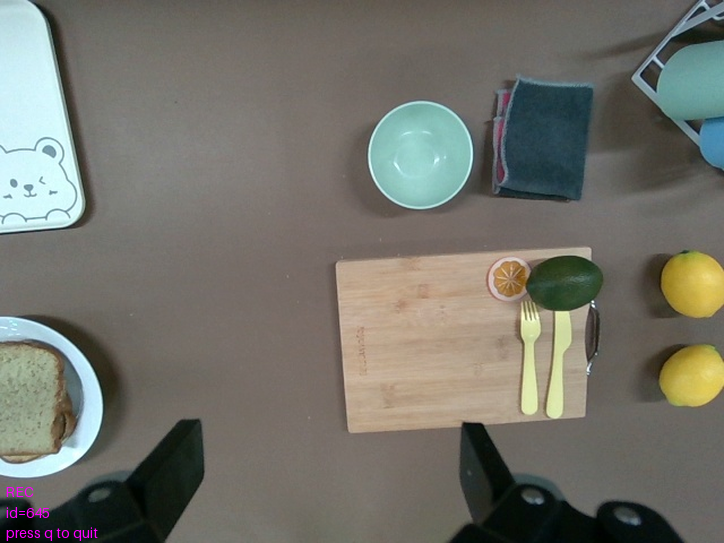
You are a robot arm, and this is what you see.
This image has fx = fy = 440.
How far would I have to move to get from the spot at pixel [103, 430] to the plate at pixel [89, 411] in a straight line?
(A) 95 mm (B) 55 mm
(B) 55 mm
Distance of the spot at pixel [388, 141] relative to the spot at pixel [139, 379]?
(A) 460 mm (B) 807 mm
(A) 460 mm
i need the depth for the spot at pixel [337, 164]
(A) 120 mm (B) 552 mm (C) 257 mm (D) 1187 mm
(B) 552 mm
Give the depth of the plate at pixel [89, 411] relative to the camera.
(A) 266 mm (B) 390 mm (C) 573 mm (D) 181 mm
(C) 573 mm
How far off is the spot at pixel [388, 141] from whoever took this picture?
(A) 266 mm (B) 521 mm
(B) 521 mm
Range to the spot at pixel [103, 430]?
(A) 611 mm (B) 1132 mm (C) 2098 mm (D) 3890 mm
(A) 611 mm
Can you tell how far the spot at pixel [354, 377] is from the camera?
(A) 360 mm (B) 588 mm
(B) 588 mm
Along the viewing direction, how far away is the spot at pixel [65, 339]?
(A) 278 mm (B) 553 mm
(B) 553 mm
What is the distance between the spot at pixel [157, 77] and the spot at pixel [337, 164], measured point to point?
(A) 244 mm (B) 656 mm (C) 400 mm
(A) 244 mm
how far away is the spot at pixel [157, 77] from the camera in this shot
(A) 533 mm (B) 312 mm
(A) 533 mm
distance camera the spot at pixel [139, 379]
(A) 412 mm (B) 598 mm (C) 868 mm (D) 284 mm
(B) 598 mm
